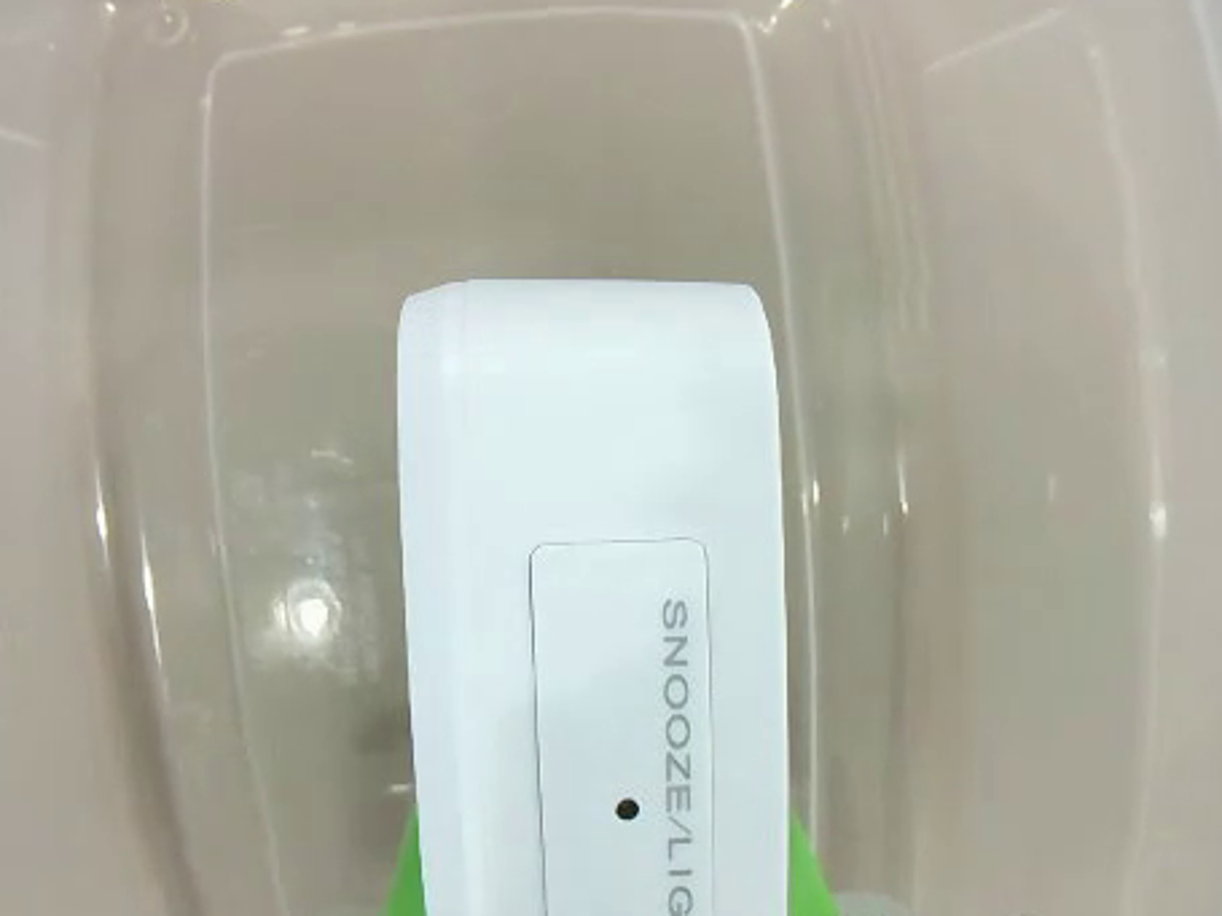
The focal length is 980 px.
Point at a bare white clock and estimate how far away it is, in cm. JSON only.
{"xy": [586, 791], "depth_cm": 10.7}
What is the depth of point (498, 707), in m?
0.106
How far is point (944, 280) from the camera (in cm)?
18.1
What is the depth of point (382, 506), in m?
0.187
